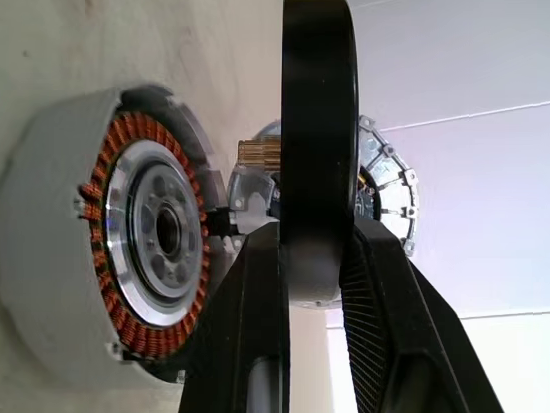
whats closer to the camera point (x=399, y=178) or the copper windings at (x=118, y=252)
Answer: copper windings at (x=118, y=252)
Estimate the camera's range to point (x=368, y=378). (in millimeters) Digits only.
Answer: 67
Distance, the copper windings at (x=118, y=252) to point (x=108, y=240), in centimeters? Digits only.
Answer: 0.5
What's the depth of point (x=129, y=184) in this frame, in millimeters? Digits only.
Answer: 121
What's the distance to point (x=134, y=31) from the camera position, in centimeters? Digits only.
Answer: 18.0
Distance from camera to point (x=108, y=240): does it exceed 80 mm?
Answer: Yes
